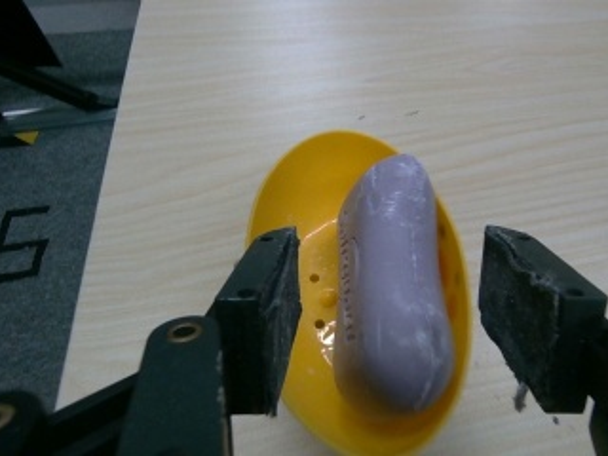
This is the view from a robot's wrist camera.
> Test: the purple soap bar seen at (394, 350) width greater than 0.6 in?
yes
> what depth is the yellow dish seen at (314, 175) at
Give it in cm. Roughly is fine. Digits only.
18
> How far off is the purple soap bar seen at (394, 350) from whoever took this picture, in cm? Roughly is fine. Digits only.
11
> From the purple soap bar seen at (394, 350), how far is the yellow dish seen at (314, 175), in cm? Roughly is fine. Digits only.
9
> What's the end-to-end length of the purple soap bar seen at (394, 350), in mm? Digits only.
84
